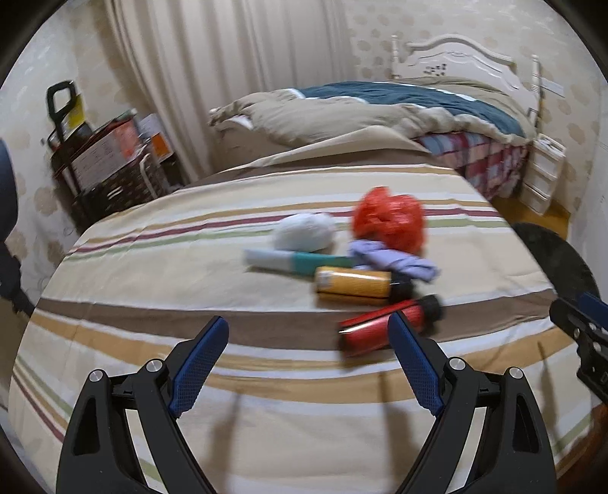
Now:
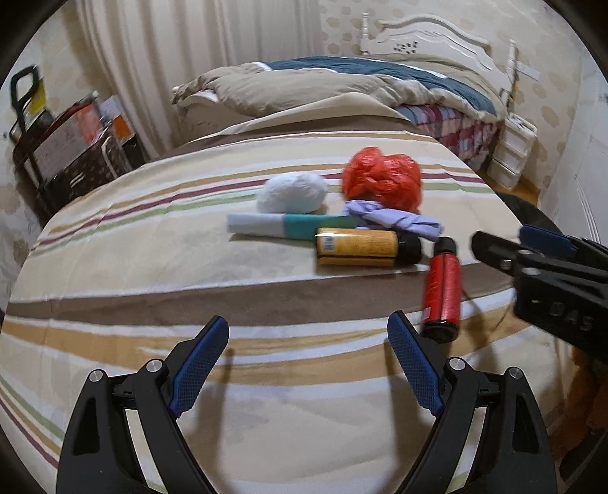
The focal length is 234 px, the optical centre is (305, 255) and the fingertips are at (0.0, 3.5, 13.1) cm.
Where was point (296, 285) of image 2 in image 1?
[296, 315]
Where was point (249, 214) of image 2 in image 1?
[262, 250]
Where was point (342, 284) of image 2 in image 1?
[336, 317]
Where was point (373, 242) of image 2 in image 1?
[367, 283]
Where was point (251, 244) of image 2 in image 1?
[263, 276]
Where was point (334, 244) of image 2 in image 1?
[330, 283]
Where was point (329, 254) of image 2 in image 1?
[325, 291]
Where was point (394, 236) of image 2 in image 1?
[387, 278]
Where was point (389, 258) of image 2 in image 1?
[380, 298]
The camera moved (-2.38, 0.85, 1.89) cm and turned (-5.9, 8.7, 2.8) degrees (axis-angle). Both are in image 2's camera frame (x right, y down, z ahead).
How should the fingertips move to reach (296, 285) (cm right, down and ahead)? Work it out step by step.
Same point in image 1: (296, 315)
Lens distortion: small
With the camera's turn undone = (296, 315) rotated by (5.9, -8.7, -2.8) degrees = (263, 292)
Disparity in x = 263 - 296 = -33 px
Pixels from centre = 263 - 305 = -42 px
Depth = (focal length · move right - pixels from centre · move ahead) / disparity = (234 · (-2.38) - (-42) · 1.89) / (-33) = (-556.92 - (-79.38)) / (-33) = -477.54 / (-33) = 14.5 cm
Right of the camera = (x - centre x) · depth / focal length = (296 - 305) · 14.5 / 234 = -0.6 cm
Down from the camera = (y - centre y) · depth / focal length = (285 - 255) · 14.5 / 234 = 1.9 cm
Offset = (right, down, depth) - fingertips = (-0.6, 1.9, 14.5) - (0.0, 3.5, 13.1) = (-0.6, -1.6, 1.4) cm
Between the fingers? no
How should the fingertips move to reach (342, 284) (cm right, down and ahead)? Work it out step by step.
Same point in image 1: (336, 317)
Lens distortion: small
With the camera's turn undone = (336, 317) rotated by (5.9, -8.7, -2.8) degrees = (302, 291)
Disparity in x = 302 - 342 = -40 px
Pixels from centre = 302 - 305 = -3 px
Depth = (focal length · move right - pixels from centre · move ahead) / disparity = (234 · (-2.38) - (-3) · 1.89) / (-40) = (-556.92 - (-5.67)) / (-40) = -551.25 / (-40) = 13.8 cm
Right of the camera = (x - centre x) · depth / focal length = (342 - 305) · 13.8 / 234 = 2.2 cm
Down from the camera = (y - centre y) · depth / focal length = (284 - 255) · 13.8 / 234 = 1.7 cm
Offset = (right, down, depth) - fingertips = (2.2, 1.7, 13.8) - (0.0, 3.5, 13.1) = (2.2, -1.8, 0.7) cm
Between the fingers? maybe
